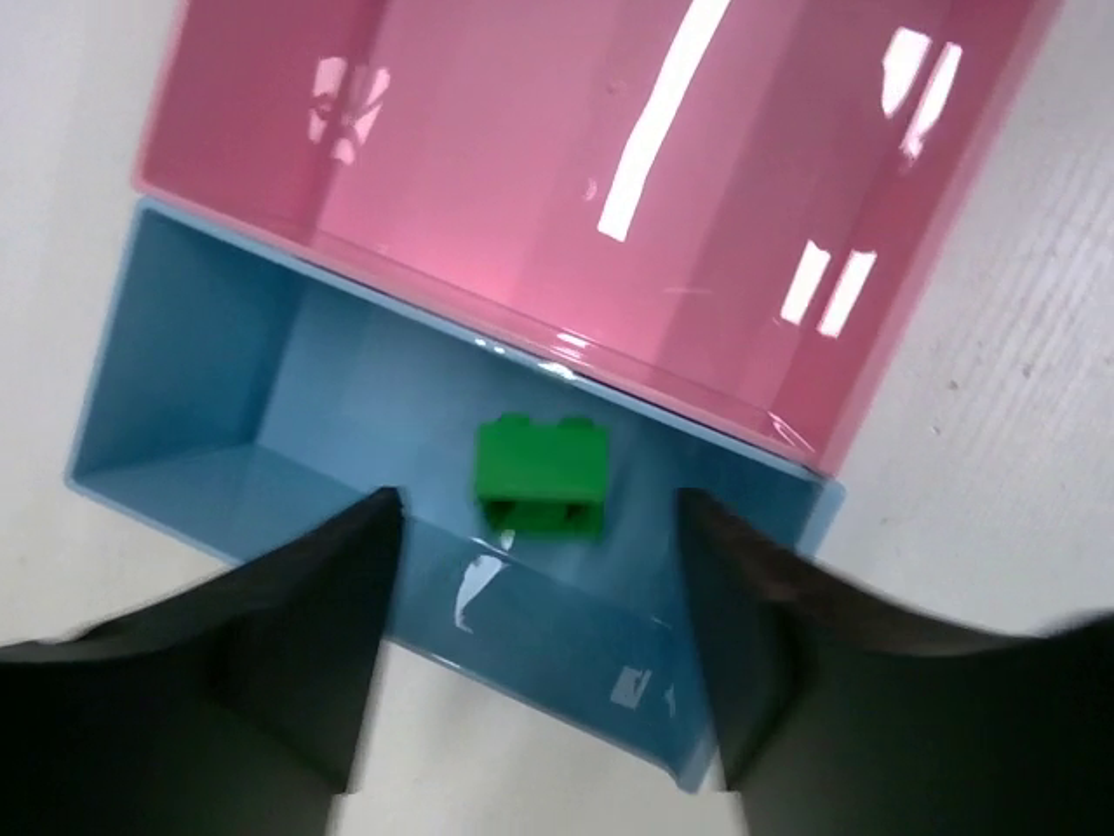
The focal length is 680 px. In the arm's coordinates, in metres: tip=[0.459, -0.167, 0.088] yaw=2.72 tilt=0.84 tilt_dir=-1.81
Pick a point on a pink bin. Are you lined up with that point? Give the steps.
Pink bin: at (686, 199)
Going straight down, the gripper lands at: (567, 478)
Offset right in the picture ≈ 0.032 m
Offset up in the picture ≈ 0.079 m
Picture right, in the arm's axes = (cos(yaw), sin(yaw)) = (cos(2.72), sin(2.72)) = (-0.912, 0.409)
Picture up, in the arm's axes = (-sin(yaw), cos(yaw)) = (-0.409, -0.912)
Move = offset right × picture right + offset up × picture up = 0.032 × (-0.912, 0.409) + 0.079 × (-0.409, -0.912) = (-0.061, -0.059) m
New position = tip + move = (0.459, -0.167) + (-0.061, -0.059) = (0.398, -0.226) m
Distance to move = √((-0.061)² + (-0.059)²) = 0.085 m
Lined up (within 0.02 m)? 0.085 ≥ 0.02, so no
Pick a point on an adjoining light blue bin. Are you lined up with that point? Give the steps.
Adjoining light blue bin: at (268, 391)
Going straight down, the gripper lands at: (567, 478)
Offset right in the picture ≈ -0.103 m
Offset up in the picture ≈ 0.024 m
Picture right, in the arm's axes = (cos(yaw), sin(yaw)) = (cos(2.72), sin(2.72)) = (-0.912, 0.409)
Picture up, in the arm's axes = (-sin(yaw), cos(yaw)) = (-0.409, -0.912)
Move = offset right × picture right + offset up × picture up = -0.103 × (-0.912, 0.409) + 0.024 × (-0.409, -0.912) = (0.084, -0.064) m
New position = tip + move = (0.459, -0.167) + (0.084, -0.064) = (0.543, -0.231) m
Distance to move = √(0.084² + (-0.064)²) = 0.106 m
Lined up (within 0.02 m)? 0.106 ≥ 0.02, so no
